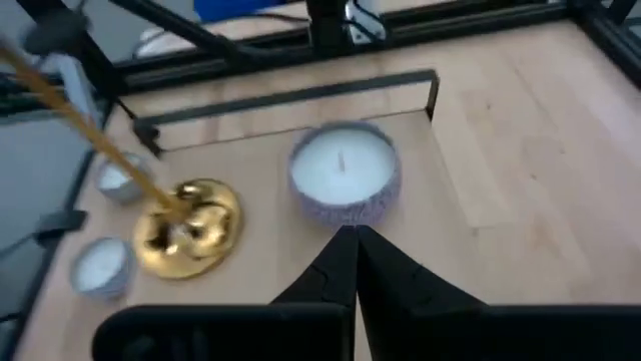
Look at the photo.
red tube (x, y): no red tube in view
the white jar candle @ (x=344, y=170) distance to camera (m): 0.172
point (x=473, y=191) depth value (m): 0.351
